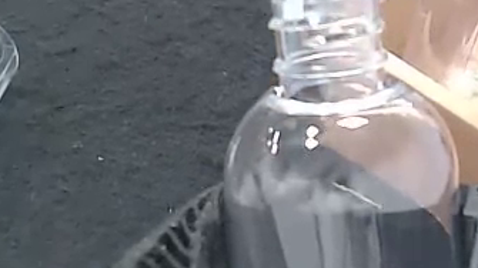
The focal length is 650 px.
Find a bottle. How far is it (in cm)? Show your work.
Position in the image: (343, 168)
Endpoints: (227, 217), (453, 214)
Span in the image = sqrt((453 - 227)^2 + (217 - 214)^2) = 226 px
Actual span: about 4.3 cm
Depth = focal length * actual span / span in the image = 650 * 4.3 / 226 = 12.4 cm
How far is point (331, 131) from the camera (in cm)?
11.8
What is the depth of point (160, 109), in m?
0.26
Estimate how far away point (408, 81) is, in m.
0.22
